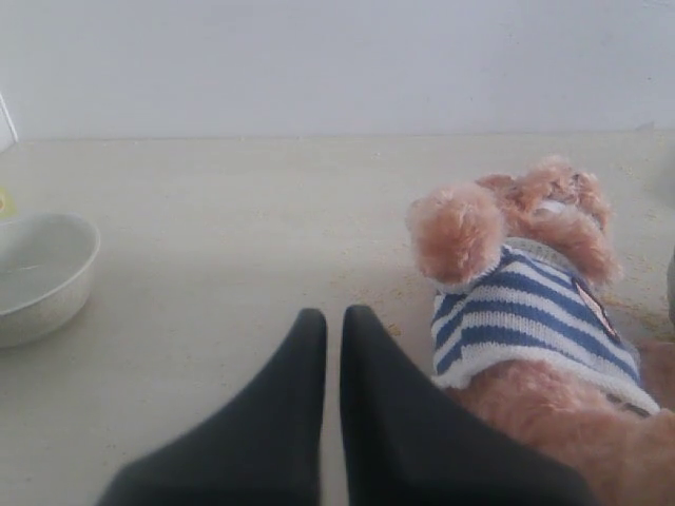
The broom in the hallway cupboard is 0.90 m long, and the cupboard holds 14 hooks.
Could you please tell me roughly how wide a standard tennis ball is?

A standard tennis ball is about 6.7 cm in diameter.

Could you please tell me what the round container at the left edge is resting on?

The round container is resting on the pale, flat surface.

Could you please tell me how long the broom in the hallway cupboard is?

The broom in the hallway cupboard is 0.90 m long.

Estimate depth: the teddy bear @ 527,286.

0.262 meters.

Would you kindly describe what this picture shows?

A fluffy pinkish-brown stuffed toy in a blue and white striped top lies on a pale surface, with a white bowl at the left and two dark gripper fingers in the foreground.

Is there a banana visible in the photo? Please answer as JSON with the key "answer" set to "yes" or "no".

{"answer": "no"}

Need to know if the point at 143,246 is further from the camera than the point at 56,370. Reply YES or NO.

YES.

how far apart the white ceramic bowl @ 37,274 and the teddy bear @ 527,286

0.391 meters.

